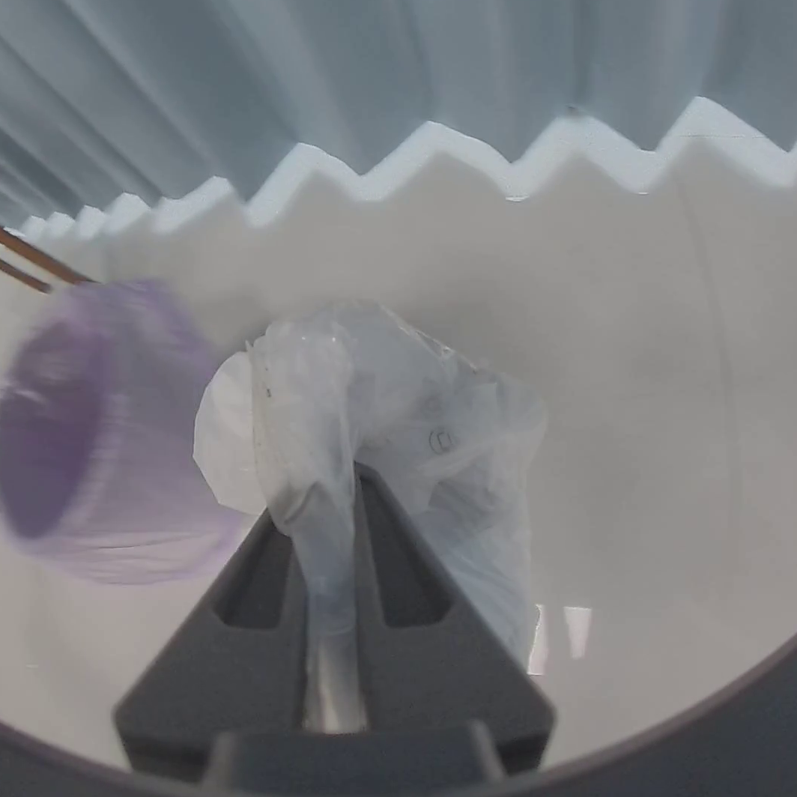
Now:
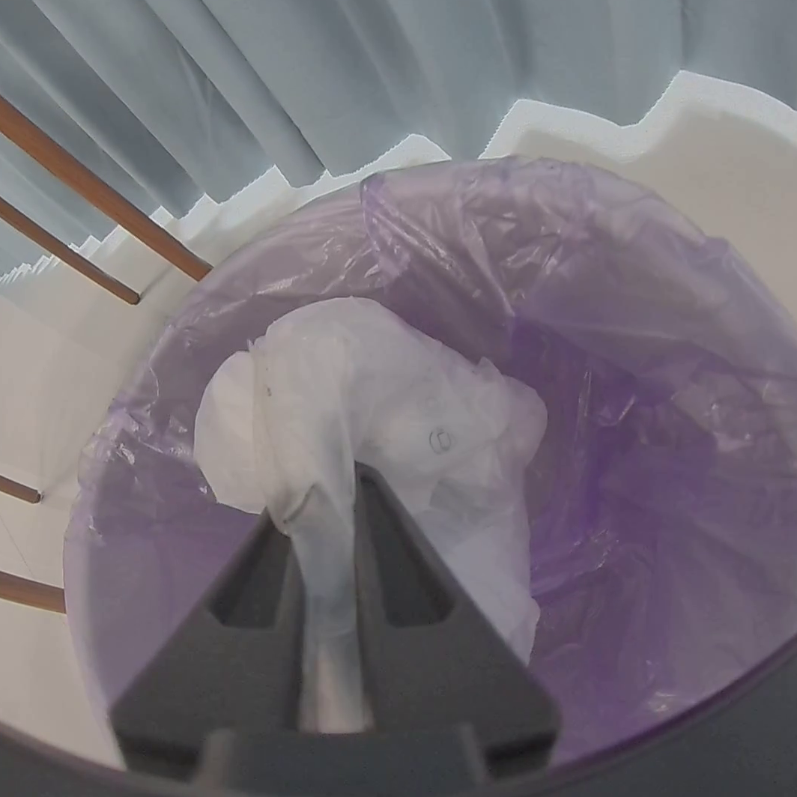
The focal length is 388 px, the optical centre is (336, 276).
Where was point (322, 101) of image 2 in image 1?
[155, 152]
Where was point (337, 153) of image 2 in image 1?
[174, 185]
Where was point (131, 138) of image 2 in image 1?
[31, 165]
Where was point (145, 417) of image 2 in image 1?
[14, 376]
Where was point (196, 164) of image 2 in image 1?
[81, 185]
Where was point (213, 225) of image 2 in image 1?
[100, 228]
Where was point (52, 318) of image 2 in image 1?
out of view
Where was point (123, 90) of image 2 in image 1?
[20, 135]
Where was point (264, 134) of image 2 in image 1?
[119, 173]
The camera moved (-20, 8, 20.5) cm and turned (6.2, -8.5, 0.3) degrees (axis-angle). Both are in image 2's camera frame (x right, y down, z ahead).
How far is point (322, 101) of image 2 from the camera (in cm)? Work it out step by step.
Same point in image 1: (155, 152)
Lens distortion: too large to triangulate
Depth ≈ 47.3 cm
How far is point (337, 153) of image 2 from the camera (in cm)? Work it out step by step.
Same point in image 1: (174, 185)
Lens distortion: too large to triangulate
Depth ≈ 53.5 cm
